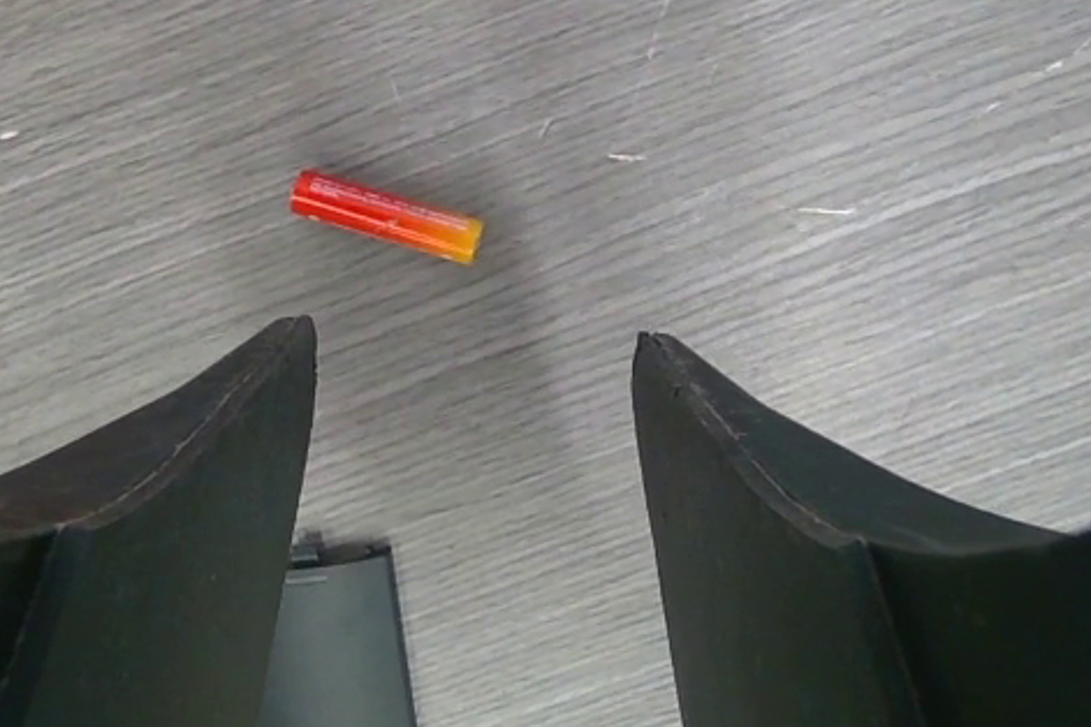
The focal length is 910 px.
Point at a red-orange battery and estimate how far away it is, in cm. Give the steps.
Pixel: (327, 197)
Endpoints: (292, 189), (478, 243)
Size in the image = √((478 − 292)² + (243 − 189)²) = 194 px
Physical size ≈ 4.3 cm
Distance from the camera = focal length × physical size / size in the image = 910 × 4.3 / 194 = 20.2 cm
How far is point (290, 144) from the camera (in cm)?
20.8
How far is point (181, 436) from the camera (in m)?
0.096
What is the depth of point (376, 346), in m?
0.211
